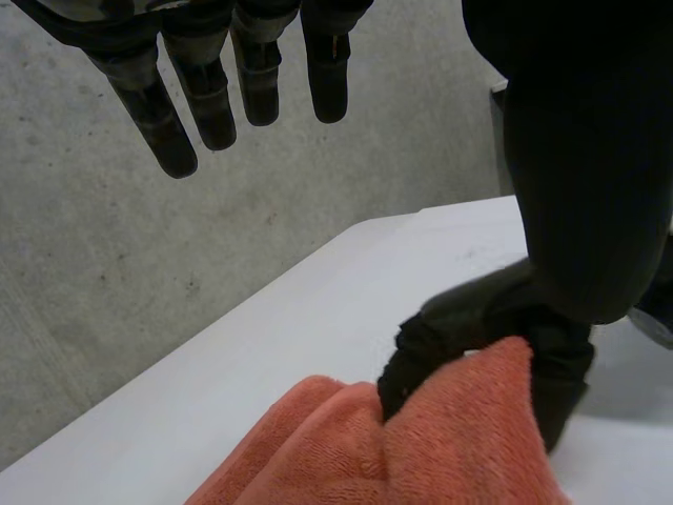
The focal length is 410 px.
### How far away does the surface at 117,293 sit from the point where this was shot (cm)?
Somewhere near 60.4 cm.

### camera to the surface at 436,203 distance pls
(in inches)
Somewhere near 50.2 in.

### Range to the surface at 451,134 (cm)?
Close to 136.9 cm.

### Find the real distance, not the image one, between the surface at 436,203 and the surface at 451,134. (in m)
I get 0.271 m.

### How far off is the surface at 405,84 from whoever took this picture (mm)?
1182 mm from the camera.

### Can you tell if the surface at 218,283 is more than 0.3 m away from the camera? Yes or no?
yes

